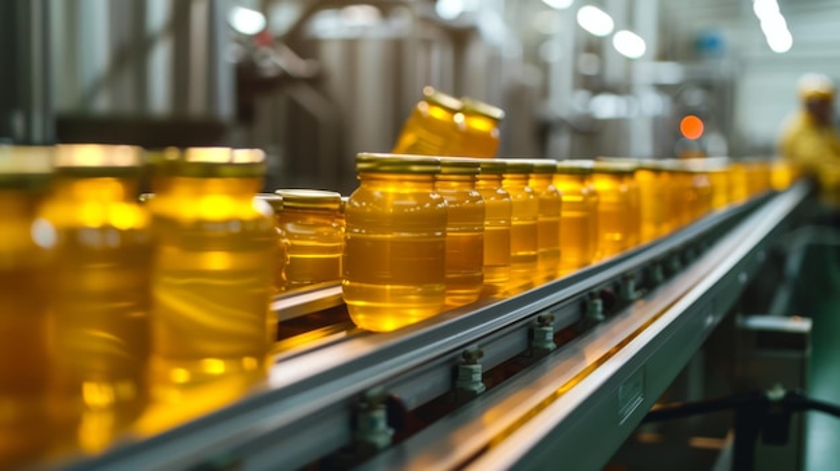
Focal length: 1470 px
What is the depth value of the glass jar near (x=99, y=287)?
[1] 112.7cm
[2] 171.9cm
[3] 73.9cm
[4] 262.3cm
[3] 73.9cm
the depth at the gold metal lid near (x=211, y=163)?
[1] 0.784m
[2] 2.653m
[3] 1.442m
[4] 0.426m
[1] 0.784m
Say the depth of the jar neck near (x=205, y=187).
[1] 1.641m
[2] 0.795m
[2] 0.795m
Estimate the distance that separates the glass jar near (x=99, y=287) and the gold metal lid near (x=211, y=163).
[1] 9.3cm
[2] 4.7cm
[1] 9.3cm
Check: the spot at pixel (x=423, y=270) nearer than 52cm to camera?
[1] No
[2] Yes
[1] No
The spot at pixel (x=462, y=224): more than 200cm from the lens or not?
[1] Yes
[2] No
[2] No
